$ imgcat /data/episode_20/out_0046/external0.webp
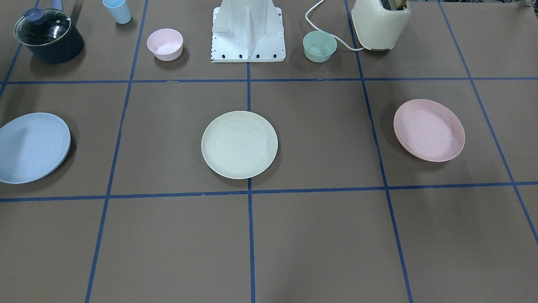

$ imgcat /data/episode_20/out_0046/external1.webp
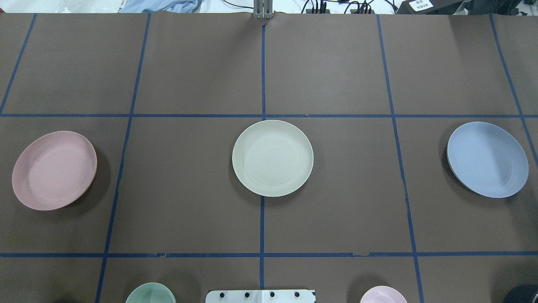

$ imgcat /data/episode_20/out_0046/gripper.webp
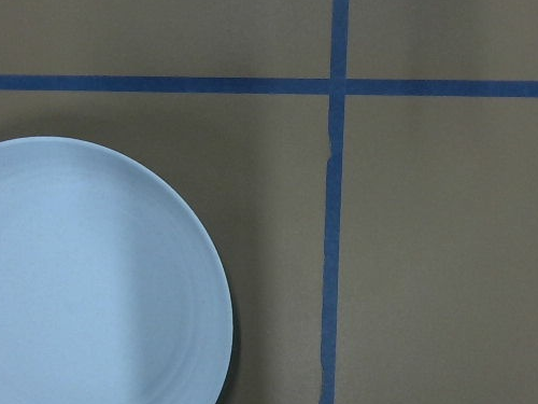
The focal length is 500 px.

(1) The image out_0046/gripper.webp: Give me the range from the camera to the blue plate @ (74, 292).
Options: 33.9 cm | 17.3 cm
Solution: 33.9 cm
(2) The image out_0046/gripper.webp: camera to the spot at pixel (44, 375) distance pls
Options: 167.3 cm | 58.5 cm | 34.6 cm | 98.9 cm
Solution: 34.6 cm
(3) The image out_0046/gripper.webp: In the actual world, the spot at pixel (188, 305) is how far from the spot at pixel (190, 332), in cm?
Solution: 1.8 cm
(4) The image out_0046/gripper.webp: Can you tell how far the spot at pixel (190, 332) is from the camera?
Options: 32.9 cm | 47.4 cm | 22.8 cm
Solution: 32.9 cm
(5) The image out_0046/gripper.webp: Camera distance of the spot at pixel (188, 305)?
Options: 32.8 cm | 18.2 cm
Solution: 32.8 cm
